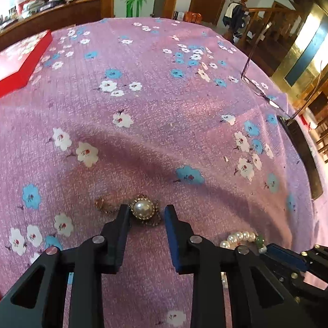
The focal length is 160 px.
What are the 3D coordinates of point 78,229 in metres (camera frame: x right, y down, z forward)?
(-0.069, 0.054, 0.107)

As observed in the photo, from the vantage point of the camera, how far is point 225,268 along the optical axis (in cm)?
6.6

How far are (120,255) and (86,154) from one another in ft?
0.329

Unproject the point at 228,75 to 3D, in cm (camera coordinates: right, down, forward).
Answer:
(12.6, -16.5, 24.6)

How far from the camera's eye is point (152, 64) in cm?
21.3

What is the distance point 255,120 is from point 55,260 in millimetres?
267

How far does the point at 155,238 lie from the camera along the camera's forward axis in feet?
0.384

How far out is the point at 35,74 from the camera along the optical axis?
17.1cm

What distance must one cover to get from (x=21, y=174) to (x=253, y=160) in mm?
260

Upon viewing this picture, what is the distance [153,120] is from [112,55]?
0.167 meters

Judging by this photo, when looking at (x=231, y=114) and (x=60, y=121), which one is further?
(x=231, y=114)

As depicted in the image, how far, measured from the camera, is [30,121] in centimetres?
13.5

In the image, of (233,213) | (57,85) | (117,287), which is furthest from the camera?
(57,85)

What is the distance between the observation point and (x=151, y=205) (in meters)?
0.125

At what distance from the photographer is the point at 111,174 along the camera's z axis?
5.22 inches

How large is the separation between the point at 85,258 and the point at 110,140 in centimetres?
10.9

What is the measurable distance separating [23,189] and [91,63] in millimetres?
209

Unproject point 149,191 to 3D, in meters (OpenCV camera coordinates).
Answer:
(-0.012, 0.024, 0.133)

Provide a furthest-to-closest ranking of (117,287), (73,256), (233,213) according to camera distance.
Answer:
1. (233,213)
2. (117,287)
3. (73,256)

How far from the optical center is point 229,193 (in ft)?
0.479

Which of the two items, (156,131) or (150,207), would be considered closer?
(150,207)

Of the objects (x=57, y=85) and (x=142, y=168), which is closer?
(x=142, y=168)

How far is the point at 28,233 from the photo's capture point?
0.092 m
